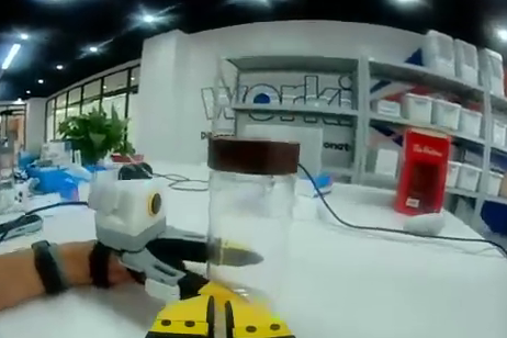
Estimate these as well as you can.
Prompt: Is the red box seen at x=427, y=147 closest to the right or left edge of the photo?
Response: right

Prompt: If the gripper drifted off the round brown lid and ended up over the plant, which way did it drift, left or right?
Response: left

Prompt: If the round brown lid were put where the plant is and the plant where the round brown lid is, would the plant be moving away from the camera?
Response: no

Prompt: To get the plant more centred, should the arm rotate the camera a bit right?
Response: no

